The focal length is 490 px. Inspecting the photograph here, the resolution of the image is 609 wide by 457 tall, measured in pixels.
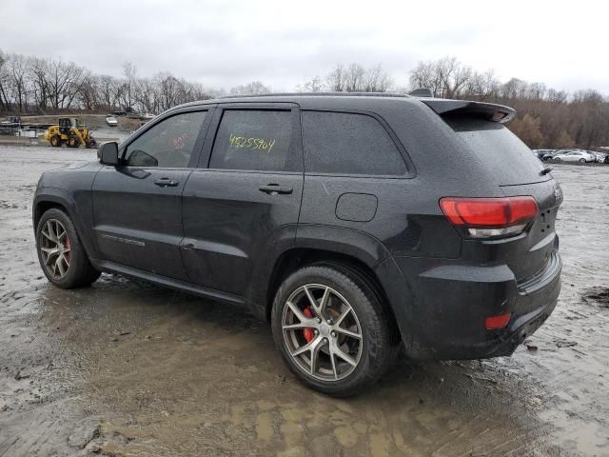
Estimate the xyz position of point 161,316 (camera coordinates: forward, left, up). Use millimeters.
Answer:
(4223, 1239, -762)

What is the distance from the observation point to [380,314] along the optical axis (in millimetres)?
2812

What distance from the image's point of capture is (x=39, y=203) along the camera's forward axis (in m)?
4.91

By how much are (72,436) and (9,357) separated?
1.21 metres

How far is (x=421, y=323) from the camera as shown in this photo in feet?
8.81

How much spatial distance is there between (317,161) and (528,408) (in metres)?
2.02

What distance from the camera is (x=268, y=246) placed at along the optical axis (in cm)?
320

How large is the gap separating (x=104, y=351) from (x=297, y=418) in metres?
1.62

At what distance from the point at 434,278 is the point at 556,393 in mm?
1387

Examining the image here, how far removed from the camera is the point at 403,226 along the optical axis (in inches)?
105

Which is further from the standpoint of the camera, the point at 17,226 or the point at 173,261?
the point at 17,226

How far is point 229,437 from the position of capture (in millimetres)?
2637

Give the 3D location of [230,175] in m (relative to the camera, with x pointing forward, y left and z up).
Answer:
(3.45, 0.52, 0.37)

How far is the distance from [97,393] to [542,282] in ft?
9.18

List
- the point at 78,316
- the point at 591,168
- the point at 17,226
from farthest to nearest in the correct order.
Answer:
the point at 591,168 → the point at 17,226 → the point at 78,316

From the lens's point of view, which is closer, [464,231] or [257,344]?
[464,231]

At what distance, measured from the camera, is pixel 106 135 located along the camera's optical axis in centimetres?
6538

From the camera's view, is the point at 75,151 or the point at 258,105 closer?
the point at 258,105

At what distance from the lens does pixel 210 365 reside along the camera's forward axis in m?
3.41

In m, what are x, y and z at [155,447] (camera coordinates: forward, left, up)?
(2.53, 0.77, -1.14)

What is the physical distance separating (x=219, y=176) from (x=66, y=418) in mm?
1787

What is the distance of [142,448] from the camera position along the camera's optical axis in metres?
2.51

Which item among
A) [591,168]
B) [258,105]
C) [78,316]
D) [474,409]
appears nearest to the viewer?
[474,409]
